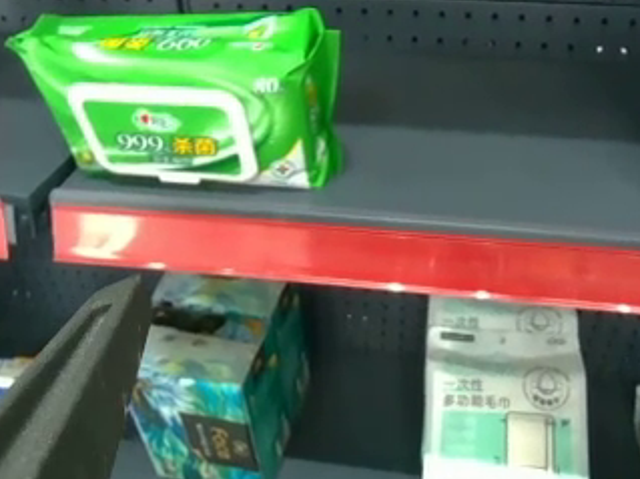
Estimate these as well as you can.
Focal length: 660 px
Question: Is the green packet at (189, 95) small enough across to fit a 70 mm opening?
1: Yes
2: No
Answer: 2: No

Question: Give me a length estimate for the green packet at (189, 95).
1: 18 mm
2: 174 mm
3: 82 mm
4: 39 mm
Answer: 2: 174 mm

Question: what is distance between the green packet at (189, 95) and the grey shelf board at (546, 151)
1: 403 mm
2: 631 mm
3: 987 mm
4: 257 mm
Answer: 4: 257 mm

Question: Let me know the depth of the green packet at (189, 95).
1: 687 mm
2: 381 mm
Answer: 2: 381 mm

